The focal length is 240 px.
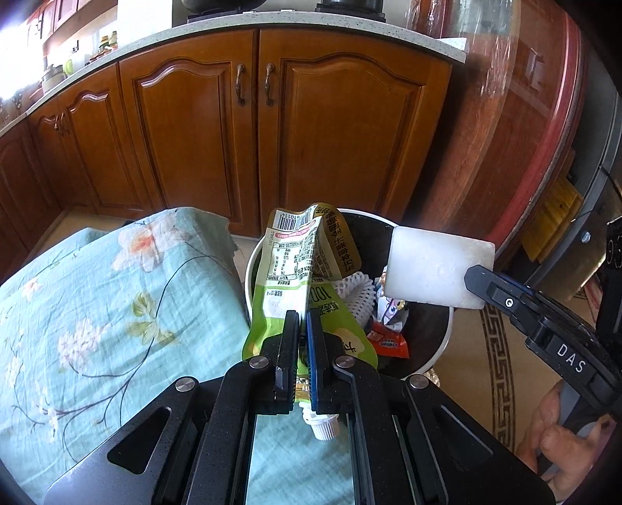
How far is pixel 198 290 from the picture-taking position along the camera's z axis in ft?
0.700

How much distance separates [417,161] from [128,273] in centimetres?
65.8

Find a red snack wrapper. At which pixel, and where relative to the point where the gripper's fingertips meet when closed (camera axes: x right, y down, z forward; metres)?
(390, 342), offset (0.108, 0.068, 0.125)

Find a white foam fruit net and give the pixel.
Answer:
[359, 296]

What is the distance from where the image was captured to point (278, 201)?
732 mm

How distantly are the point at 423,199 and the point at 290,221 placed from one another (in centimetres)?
68.5

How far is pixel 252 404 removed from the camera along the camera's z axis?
6.4cm

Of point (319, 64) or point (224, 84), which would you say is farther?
point (224, 84)

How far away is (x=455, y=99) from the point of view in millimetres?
447

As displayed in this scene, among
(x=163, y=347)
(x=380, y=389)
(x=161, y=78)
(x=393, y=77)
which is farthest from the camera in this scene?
(x=161, y=78)

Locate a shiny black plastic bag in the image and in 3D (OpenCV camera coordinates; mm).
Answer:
[442,334], at (130, 72, 182)

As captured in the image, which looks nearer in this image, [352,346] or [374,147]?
[352,346]

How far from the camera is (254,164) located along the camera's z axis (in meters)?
0.638

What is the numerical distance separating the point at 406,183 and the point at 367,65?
1.108ft

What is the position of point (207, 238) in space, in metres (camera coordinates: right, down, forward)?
(-0.117, -0.022, 0.289)

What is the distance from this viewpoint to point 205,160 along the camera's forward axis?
64.4 cm

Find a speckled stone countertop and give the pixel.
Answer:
(240, 23)

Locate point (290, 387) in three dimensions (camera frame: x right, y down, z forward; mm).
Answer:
(-3, 44, 70)

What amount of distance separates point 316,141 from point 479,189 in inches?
16.28

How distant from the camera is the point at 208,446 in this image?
0.134ft

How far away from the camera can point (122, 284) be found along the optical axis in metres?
0.212
